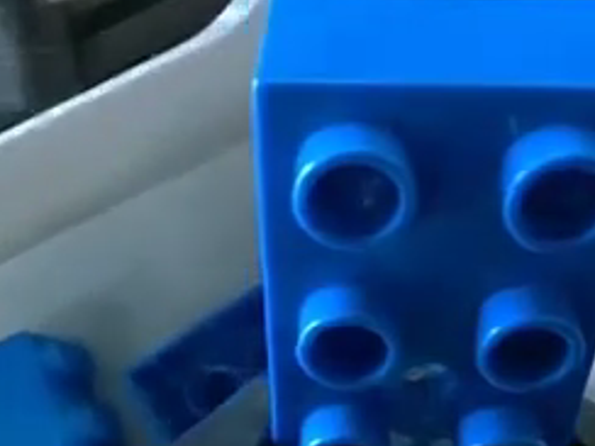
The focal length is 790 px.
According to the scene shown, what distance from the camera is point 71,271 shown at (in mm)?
207

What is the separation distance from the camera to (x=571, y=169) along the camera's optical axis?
6.1cm

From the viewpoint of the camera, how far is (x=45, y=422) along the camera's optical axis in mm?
182

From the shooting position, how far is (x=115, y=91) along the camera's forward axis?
16.0 centimetres

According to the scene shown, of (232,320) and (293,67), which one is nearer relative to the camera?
(293,67)

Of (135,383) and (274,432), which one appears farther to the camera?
(135,383)

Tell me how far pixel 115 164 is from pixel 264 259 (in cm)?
12.8

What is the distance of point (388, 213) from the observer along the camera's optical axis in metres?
0.066

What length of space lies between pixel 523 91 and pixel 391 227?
0.015 m

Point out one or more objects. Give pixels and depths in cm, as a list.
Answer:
- blue studded block (454, 205): 6.6 cm

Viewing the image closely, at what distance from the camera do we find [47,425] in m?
0.182

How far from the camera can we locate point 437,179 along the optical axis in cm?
6.5

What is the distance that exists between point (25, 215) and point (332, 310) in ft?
0.466

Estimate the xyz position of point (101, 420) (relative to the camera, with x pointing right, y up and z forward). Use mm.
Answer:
(-48, -49, 193)

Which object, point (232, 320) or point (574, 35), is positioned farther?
point (232, 320)

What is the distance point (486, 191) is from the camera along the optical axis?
6.5 centimetres

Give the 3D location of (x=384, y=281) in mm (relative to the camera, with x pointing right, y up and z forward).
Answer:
(8, -5, 71)

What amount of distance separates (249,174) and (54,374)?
6.9 cm
